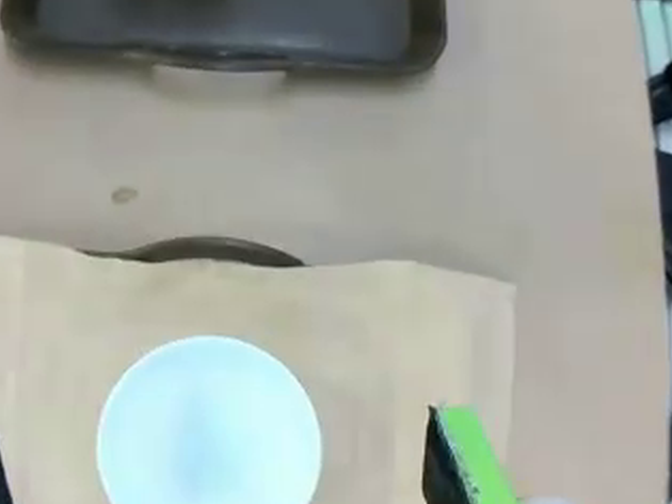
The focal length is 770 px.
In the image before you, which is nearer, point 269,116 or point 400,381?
point 400,381

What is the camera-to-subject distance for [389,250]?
18.76 inches

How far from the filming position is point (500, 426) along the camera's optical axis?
46.3 centimetres

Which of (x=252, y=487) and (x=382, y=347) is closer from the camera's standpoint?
(x=252, y=487)

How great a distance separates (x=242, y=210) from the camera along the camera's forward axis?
1.539ft

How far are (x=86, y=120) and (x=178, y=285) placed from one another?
0.413ft

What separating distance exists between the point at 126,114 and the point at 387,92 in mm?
169

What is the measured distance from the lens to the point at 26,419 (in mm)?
415

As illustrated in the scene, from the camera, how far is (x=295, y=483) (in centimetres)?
38.3

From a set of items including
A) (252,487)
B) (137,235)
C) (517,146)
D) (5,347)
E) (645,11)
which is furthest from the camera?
(645,11)

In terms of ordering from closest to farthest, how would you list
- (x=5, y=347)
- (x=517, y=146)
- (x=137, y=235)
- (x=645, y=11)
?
(x=5, y=347), (x=137, y=235), (x=517, y=146), (x=645, y=11)

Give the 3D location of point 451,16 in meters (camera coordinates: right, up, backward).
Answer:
(0.082, 0.163, -0.517)

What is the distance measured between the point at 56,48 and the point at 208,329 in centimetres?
20.0

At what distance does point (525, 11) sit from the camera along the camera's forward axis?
0.527 meters

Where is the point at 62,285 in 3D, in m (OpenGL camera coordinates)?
(-0.155, -0.020, -0.422)

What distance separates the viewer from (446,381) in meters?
0.445

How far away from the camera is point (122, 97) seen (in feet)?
1.553

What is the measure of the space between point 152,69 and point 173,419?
0.228 meters

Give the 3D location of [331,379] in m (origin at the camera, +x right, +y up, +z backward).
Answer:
(-0.002, -0.074, -0.448)

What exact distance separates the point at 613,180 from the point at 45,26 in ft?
1.300

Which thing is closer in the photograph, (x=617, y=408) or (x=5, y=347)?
(x=5, y=347)

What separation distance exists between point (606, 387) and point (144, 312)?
0.295m

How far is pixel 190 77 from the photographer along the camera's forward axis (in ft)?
1.584
